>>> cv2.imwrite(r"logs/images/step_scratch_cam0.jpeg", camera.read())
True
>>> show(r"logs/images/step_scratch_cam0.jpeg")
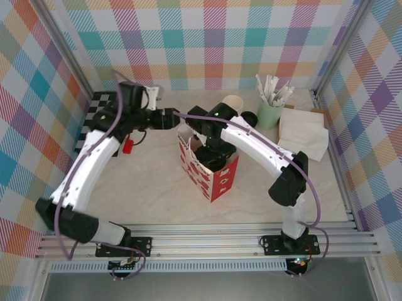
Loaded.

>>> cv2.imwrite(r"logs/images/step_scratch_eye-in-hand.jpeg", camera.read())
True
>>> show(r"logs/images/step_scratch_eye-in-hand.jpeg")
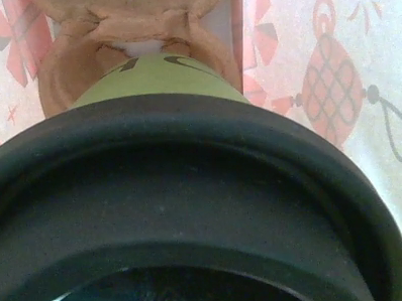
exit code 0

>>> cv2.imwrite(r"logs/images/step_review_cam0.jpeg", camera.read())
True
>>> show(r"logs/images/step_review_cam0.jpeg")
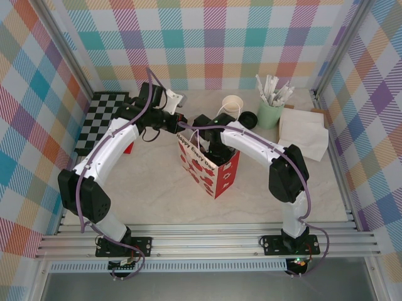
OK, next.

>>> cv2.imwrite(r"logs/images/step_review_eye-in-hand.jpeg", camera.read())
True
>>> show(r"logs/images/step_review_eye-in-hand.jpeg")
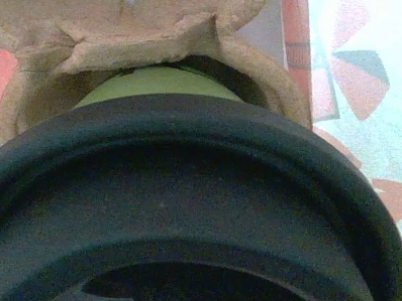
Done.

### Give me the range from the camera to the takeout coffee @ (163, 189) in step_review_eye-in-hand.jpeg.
2.2 inches

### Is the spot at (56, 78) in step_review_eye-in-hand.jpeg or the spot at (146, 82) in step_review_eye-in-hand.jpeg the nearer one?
the spot at (146, 82) in step_review_eye-in-hand.jpeg

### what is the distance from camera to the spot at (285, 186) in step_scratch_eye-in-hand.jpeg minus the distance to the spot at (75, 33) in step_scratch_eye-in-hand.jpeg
-5.7 inches

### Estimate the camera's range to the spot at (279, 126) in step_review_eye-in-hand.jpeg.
2.5 inches

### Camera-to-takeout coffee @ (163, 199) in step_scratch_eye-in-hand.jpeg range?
2.1 inches

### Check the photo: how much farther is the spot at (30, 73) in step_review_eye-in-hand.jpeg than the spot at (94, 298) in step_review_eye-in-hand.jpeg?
2.3 inches

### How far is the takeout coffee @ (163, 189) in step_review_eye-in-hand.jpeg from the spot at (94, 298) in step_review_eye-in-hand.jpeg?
0.9 inches

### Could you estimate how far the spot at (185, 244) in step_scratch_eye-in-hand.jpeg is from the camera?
1.9 inches

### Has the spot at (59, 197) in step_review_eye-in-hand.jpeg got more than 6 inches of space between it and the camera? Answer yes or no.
no

